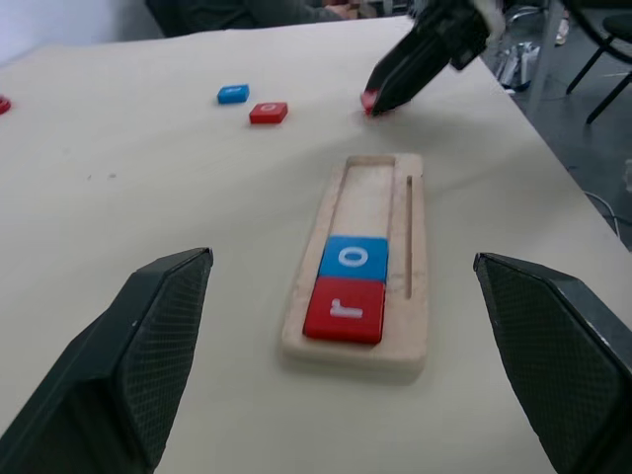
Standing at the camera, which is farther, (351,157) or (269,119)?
(269,119)

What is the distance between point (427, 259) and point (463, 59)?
185 millimetres

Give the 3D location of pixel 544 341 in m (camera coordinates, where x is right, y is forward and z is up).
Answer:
(0.043, 0.072, -0.019)

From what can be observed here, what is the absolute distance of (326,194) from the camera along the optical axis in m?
0.23

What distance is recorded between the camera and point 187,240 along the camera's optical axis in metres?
0.22

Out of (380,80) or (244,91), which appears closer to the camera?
(380,80)

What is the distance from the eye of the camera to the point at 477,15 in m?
0.27

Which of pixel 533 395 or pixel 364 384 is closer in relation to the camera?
pixel 533 395

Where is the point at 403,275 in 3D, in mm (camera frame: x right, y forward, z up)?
(39, 171, -16)

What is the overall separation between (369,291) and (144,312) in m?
0.11

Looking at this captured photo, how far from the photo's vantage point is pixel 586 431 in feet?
0.20

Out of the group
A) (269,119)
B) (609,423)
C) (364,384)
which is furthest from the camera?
(269,119)

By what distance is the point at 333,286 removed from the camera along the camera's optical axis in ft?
0.54

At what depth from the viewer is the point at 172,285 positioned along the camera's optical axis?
0.07 meters

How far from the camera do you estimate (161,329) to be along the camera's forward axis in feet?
0.23

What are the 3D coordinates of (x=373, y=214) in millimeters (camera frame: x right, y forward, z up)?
(32, 211, 13)

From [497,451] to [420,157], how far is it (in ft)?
0.60

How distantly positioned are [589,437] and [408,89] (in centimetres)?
27.9

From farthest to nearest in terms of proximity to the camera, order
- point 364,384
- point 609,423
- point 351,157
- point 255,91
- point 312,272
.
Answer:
point 255,91 → point 351,157 → point 312,272 → point 364,384 → point 609,423

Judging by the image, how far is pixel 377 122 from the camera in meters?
0.31

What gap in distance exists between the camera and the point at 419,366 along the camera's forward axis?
14.0cm
